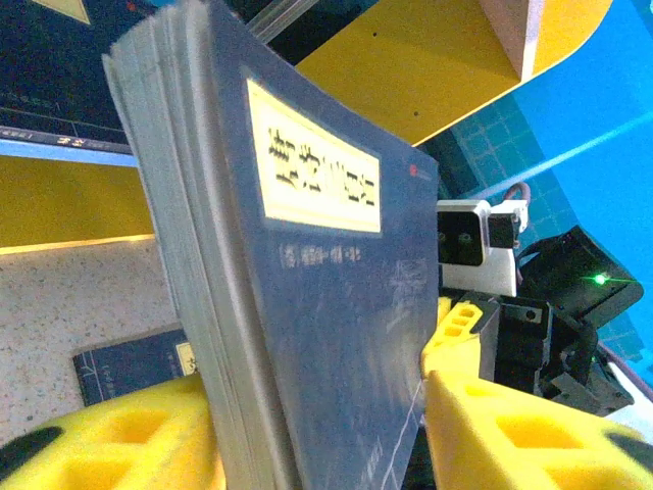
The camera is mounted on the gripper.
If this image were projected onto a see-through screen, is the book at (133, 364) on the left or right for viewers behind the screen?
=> Right.
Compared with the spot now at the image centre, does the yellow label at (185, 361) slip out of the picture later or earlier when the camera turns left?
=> Later.
